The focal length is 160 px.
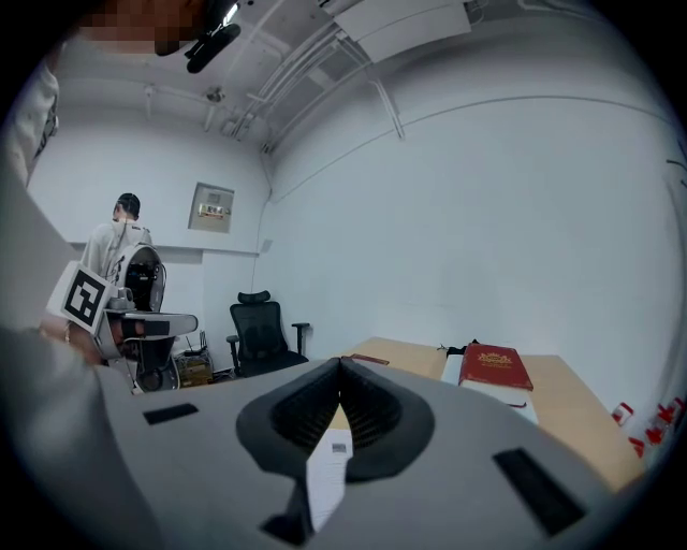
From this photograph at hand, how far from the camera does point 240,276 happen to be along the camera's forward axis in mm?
1694

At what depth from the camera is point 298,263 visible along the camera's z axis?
4.812 feet

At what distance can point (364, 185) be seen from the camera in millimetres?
1014

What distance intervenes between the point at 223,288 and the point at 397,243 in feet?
5.816

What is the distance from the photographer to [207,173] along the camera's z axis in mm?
1329

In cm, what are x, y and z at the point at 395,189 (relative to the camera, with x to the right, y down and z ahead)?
(31.7, -52.6, 87.3)

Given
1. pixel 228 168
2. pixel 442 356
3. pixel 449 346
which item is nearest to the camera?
pixel 442 356

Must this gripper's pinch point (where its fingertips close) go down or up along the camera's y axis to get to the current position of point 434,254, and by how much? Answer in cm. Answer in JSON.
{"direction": "up", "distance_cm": 17.2}

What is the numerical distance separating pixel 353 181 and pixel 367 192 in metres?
0.175

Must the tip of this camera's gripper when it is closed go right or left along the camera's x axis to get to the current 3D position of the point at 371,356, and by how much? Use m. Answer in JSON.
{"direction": "right", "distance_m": 0.143}

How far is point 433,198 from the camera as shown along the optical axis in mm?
740

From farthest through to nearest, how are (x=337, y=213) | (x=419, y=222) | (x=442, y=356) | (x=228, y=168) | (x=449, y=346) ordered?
(x=228, y=168)
(x=337, y=213)
(x=419, y=222)
(x=449, y=346)
(x=442, y=356)

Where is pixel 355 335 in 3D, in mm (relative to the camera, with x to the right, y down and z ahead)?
(91, 390, 1053)

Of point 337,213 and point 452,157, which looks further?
point 337,213

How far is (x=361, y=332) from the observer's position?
3.368 ft

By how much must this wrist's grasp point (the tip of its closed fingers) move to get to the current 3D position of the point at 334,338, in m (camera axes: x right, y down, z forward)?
(-0.053, 0.408, 1.070)

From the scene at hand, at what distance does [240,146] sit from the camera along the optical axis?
1.566 metres

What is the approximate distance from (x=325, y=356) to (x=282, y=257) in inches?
42.26

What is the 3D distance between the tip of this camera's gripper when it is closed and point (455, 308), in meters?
0.804

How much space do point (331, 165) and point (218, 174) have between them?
138.3cm

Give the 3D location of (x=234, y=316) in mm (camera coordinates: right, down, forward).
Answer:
(-1038, 373, 1376)

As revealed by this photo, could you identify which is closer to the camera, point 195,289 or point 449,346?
point 449,346

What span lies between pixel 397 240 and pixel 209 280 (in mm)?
1833

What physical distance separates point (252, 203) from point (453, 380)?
2340 millimetres

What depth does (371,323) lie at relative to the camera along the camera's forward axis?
0.977 meters

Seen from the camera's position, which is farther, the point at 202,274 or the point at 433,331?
the point at 202,274

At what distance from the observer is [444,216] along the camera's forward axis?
0.707m
